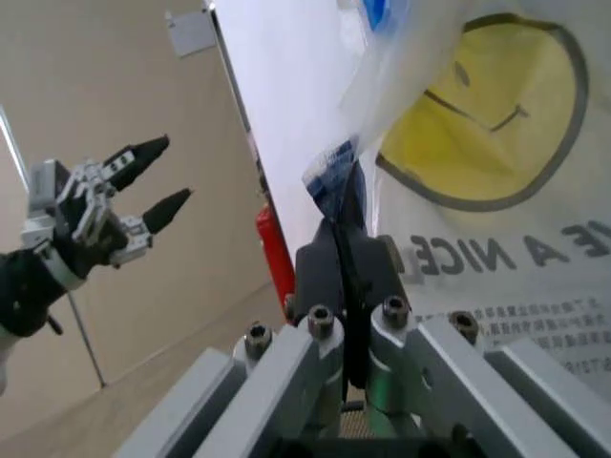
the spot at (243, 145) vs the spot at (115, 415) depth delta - 0.84 m
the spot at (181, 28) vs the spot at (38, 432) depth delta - 0.39 m
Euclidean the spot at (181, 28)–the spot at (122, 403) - 1.80 m
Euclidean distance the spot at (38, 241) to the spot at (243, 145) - 2.09 m
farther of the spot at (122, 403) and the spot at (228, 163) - The spot at (228, 163)
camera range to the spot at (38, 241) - 0.29 m
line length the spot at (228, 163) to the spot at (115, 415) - 1.36 m
